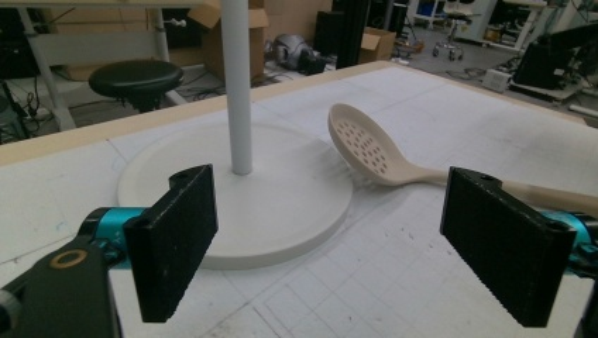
### Tell me the distance from the viewpoint to the stand at 241,185. (in cm)
Roughly 26.9 cm from the viewpoint.

### Range to the spoon at 367,149 in cm?
It's roughly 31.7 cm from the lens.

### From the viewpoint of this shot, is the surface at 90,113 under 300 cm away?
yep

### Could you figure out which of the surface at 199,79 and the surface at 494,26 is farther away?
Looks like the surface at 494,26.

### need distance the spoon at 367,149 to the stand at 241,185
(in cm)
Straight line: 13.4 cm.

